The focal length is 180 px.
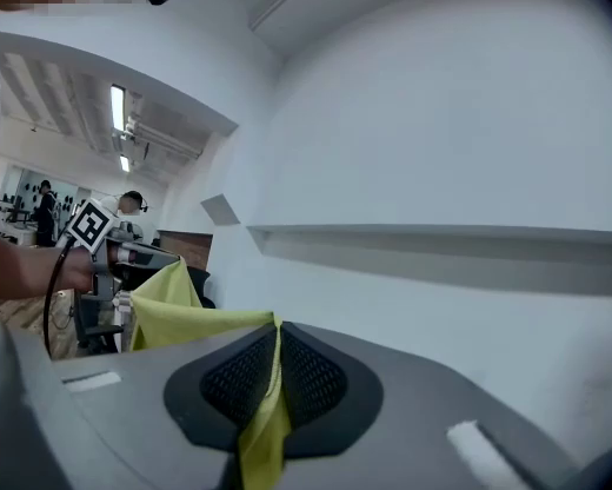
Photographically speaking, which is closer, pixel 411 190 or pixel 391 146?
pixel 411 190

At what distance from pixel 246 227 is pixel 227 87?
0.99 m

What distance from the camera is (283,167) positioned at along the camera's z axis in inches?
34.35

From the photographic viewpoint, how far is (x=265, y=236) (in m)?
1.10

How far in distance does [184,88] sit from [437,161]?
1304 mm

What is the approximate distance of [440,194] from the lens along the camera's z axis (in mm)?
421

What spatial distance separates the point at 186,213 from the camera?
2.18 m

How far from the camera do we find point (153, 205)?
15.069 ft

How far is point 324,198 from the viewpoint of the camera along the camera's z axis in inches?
26.30

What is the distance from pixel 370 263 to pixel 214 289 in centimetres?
92.7

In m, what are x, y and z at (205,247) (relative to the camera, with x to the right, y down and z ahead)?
(-1.090, 0.038, 1.743)

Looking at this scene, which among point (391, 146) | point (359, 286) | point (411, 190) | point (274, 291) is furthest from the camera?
point (274, 291)

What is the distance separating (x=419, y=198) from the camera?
45.7cm

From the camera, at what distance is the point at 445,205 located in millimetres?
412

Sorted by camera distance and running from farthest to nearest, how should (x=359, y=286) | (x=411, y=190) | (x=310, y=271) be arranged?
(x=310, y=271), (x=359, y=286), (x=411, y=190)

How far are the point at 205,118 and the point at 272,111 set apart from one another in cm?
48.6

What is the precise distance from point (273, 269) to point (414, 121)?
93.8 centimetres

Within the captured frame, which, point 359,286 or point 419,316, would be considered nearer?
point 419,316

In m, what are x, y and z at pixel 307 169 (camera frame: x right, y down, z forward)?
(0.013, -0.337, 0.752)

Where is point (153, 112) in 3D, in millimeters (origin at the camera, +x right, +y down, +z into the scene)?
(-2330, -2100, 1754)

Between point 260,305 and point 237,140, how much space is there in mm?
1025

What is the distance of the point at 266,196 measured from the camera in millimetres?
912

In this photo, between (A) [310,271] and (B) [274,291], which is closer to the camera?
(A) [310,271]
